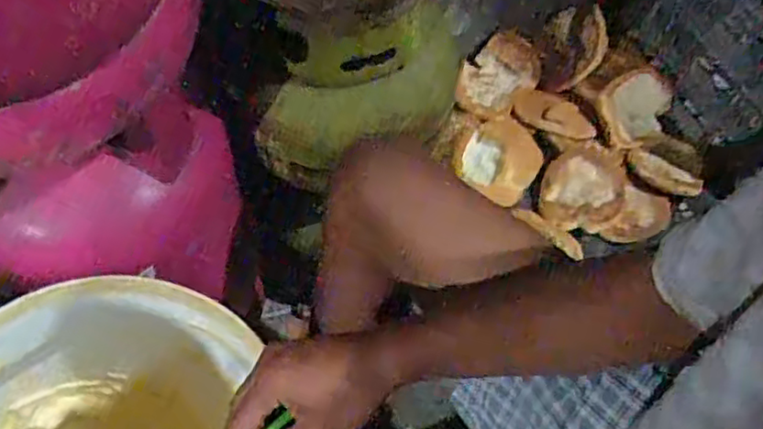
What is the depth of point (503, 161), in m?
1.118
